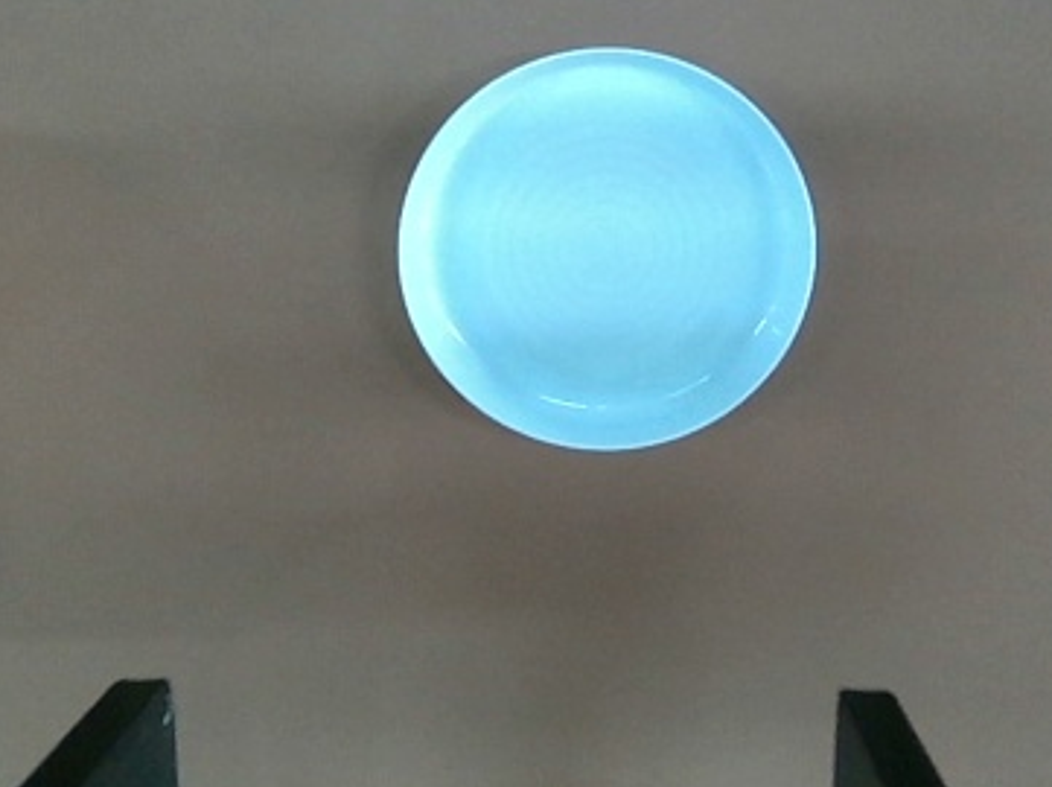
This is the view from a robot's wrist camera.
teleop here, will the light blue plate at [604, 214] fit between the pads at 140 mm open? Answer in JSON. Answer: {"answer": false}
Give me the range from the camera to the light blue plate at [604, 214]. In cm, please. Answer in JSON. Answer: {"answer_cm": 50.9}
